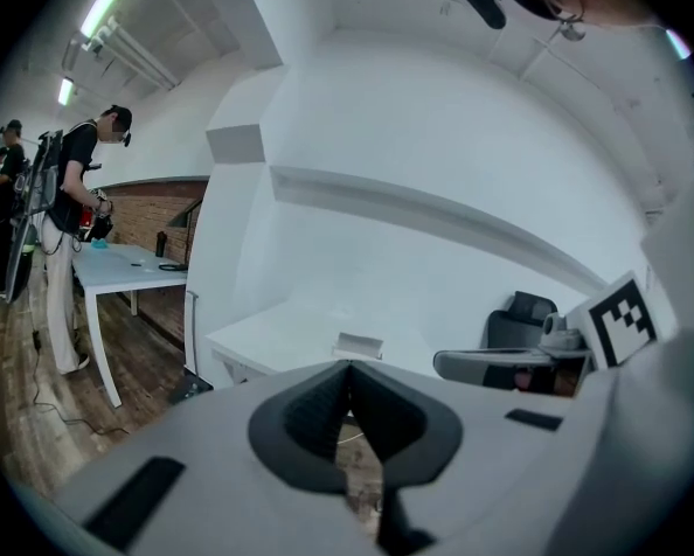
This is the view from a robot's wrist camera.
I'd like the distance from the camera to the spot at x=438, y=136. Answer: ~71.8 cm
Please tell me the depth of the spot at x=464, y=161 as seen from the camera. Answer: ~71.5 cm
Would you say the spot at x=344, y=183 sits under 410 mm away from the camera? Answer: No
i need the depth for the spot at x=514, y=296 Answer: ~87.8 cm
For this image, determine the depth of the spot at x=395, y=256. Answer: ~93.9 cm
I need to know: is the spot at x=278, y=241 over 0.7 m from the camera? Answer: Yes
